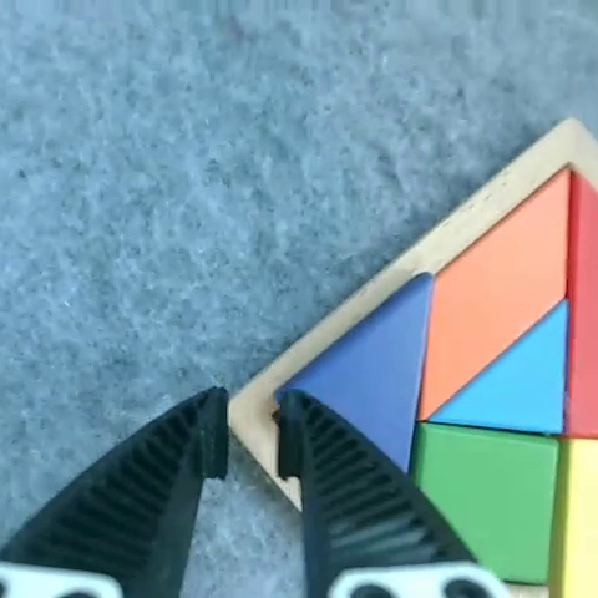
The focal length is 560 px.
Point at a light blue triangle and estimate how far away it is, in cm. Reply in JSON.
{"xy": [512, 380], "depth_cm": 13.3}
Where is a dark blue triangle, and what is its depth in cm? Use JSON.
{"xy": [370, 373], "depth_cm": 13.1}
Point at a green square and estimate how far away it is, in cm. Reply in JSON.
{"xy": [481, 480], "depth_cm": 13.1}
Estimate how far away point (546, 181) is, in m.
0.146
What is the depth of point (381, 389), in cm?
13.0
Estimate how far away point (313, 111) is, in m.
0.151
